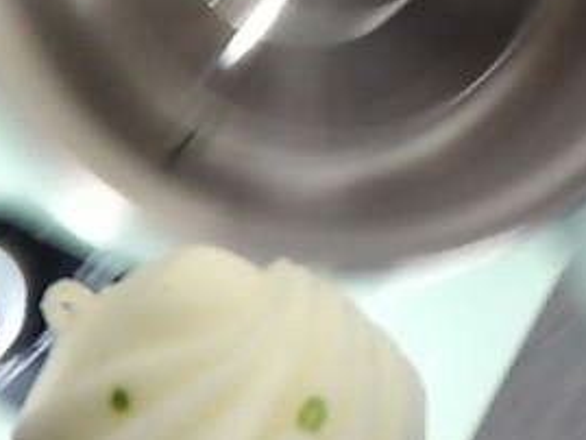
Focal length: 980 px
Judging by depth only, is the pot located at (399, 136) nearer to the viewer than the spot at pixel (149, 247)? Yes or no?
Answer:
yes
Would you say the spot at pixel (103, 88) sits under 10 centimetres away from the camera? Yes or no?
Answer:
no
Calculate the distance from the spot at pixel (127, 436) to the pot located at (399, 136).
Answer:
Somewhere around 115 millimetres.
